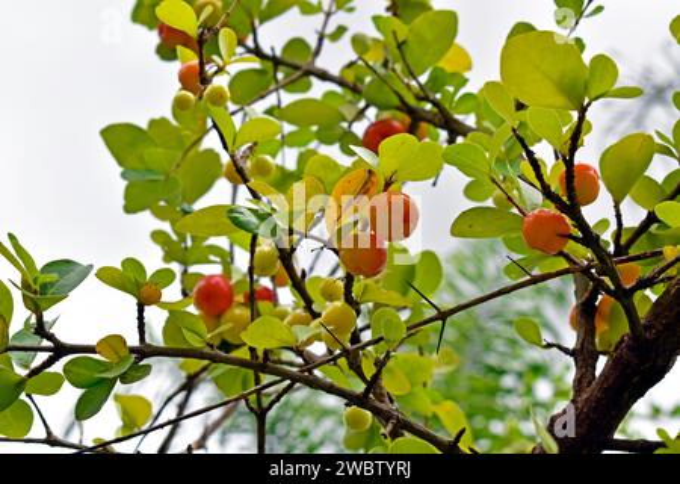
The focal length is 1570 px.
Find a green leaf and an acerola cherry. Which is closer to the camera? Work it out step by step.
Green leaf: pixel (544, 70), depth: about 56.4 cm
Acerola cherry: pixel (393, 215), depth: about 62.6 cm
Comparison: 56.4 < 62.6
Closer to the camera: green leaf
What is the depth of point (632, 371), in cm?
63.1
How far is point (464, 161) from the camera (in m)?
0.626
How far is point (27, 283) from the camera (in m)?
0.640
